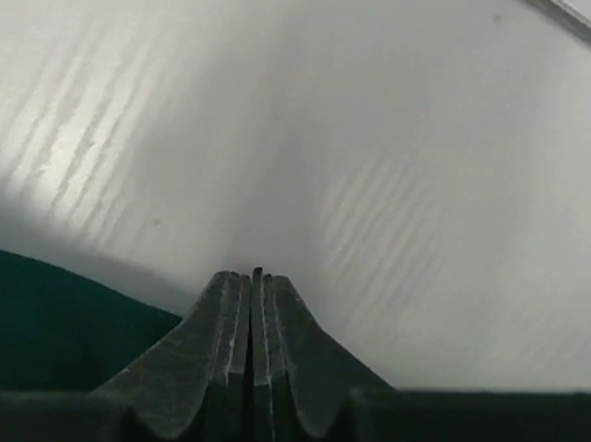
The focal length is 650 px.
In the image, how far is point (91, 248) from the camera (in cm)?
14.7

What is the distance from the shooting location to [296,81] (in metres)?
0.141

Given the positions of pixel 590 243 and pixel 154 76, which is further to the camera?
pixel 590 243

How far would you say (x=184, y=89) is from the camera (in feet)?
0.458

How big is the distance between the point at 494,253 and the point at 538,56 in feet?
0.150

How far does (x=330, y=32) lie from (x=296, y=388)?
85 mm

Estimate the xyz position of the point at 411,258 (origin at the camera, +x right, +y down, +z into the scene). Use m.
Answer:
(0.027, 0.009, 0.155)

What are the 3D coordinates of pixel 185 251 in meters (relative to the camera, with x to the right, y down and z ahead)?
(-0.025, 0.007, 0.149)

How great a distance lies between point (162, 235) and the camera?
0.148 meters

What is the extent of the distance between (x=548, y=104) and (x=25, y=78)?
0.116m

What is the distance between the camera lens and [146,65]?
0.451 feet

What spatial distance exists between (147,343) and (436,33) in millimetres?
96

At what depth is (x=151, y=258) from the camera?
149 millimetres

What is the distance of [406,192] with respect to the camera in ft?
0.494

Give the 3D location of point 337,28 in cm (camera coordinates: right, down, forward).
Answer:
(0.9, -4.1, 13.9)

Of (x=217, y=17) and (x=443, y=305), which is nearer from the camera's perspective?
(x=217, y=17)

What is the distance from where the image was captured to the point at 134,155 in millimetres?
142

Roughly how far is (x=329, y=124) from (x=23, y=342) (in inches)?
3.40

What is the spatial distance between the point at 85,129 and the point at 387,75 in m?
0.067

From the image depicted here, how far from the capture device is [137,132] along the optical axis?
14.1 centimetres

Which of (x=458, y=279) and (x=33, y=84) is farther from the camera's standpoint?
(x=458, y=279)
